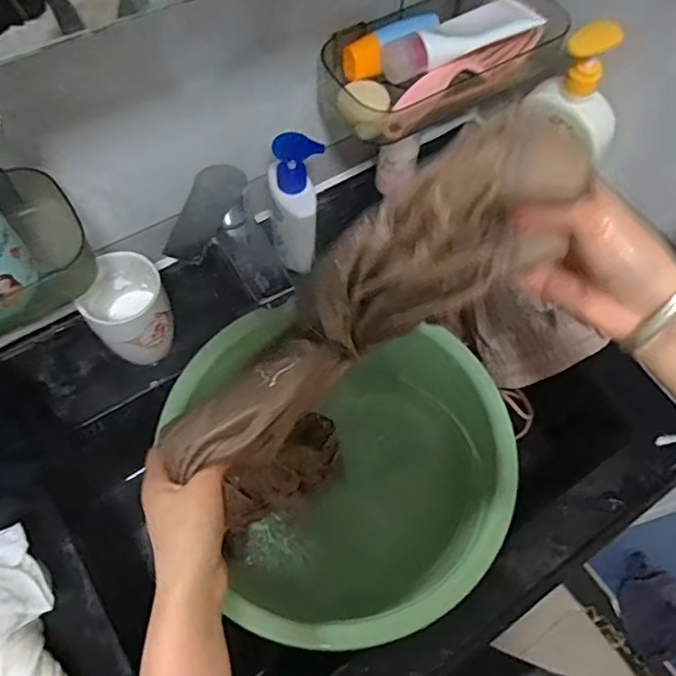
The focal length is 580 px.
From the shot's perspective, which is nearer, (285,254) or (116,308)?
(116,308)

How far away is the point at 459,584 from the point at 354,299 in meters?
0.29

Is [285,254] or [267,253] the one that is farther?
[285,254]

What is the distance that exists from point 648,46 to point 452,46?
0.19 meters

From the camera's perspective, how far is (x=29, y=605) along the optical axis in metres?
0.46

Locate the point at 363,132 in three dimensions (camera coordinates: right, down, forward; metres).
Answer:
(0.023, -0.193, 0.548)

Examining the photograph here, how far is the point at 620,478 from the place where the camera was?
586 millimetres

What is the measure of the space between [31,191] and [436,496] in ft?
1.64

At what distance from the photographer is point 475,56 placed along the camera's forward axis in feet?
1.93

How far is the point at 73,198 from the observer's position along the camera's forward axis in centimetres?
52.1

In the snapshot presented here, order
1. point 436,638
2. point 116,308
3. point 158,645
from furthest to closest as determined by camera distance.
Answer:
point 116,308
point 436,638
point 158,645

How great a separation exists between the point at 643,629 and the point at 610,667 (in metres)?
0.11

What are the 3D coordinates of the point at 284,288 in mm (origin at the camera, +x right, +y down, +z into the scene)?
(-47, -44, 515)

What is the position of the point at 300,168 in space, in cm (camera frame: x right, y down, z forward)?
(-3.6, -16.6, 57.1)

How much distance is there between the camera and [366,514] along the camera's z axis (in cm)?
64.3

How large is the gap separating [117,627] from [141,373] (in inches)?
9.56

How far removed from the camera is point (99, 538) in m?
0.54

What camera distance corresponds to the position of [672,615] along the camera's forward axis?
4.219 feet

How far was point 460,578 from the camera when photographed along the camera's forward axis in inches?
20.70

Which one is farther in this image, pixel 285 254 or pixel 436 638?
pixel 285 254

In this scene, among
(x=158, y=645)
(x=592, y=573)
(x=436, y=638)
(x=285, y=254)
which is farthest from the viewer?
(x=592, y=573)

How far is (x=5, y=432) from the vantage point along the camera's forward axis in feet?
1.84

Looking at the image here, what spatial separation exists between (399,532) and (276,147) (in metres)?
0.42
